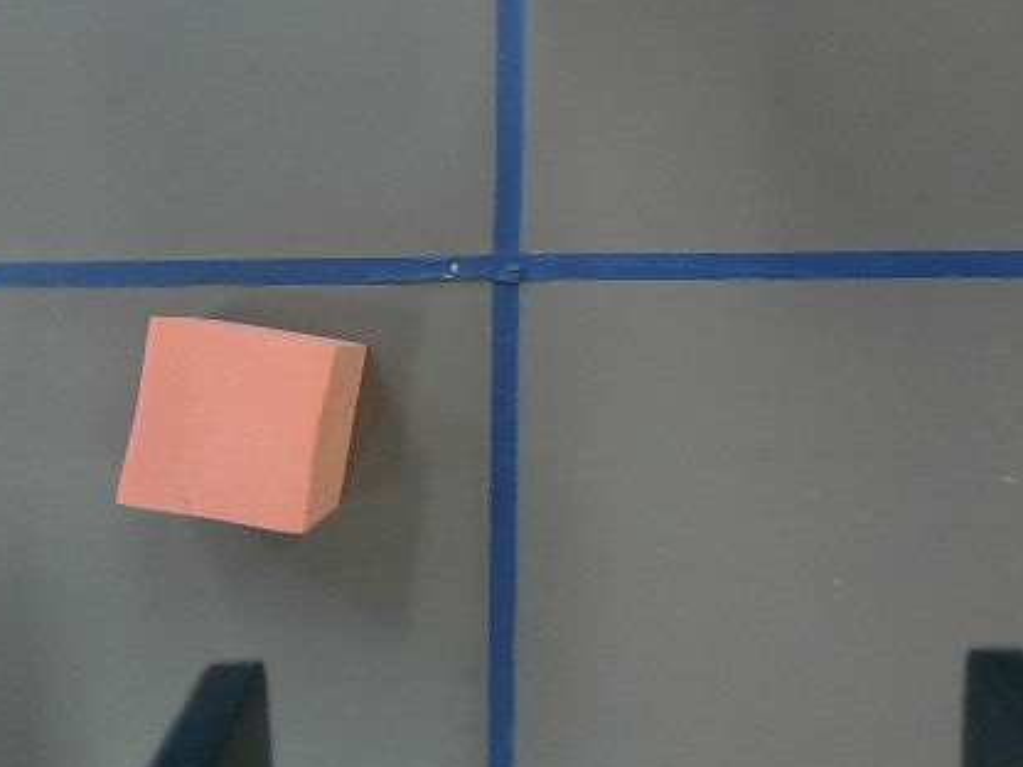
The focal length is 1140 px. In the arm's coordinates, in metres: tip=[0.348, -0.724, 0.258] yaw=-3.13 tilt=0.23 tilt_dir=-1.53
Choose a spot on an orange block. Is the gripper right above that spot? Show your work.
Orange block: at (242, 426)
Where the gripper would land: (570, 520)
Offset right in the picture ≈ -0.103 m
Offset up in the picture ≈ 0.035 m
Picture right, in the arm's axes = (cos(yaw), sin(yaw)) = (cos(-3.13), sin(-3.13)) = (-1.000, -0.012)
Picture up, in the arm's axes = (-sin(yaw), cos(yaw)) = (0.012, -1.000)
Move = offset right × picture right + offset up × picture up = -0.103 × (-1.000, -0.012) + 0.035 × (0.012, -1.000) = (0.103, -0.034) m
Goal = tip + move = (0.348, -0.724) + (0.103, -0.034) = (0.451, -0.758) m
Distance to move = √(0.103² + (-0.034)²) = 0.108 m
Lined up (within 0.02 m)? 0.108 ≥ 0.02, so no
